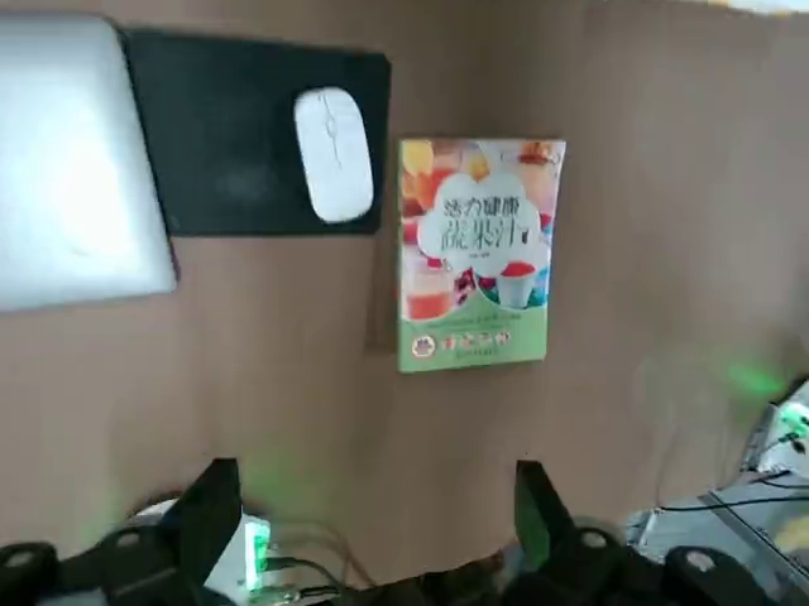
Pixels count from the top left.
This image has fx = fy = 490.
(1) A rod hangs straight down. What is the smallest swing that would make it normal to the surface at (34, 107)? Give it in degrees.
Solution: approx. 0 deg
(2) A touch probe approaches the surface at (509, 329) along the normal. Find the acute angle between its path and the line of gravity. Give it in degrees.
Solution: approx. 13 deg
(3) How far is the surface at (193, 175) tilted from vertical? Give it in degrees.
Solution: approx. 88 deg
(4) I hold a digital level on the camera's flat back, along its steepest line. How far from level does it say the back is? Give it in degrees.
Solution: approx. 31 deg
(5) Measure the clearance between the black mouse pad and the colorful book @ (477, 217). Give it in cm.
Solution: approx. 1.4 cm
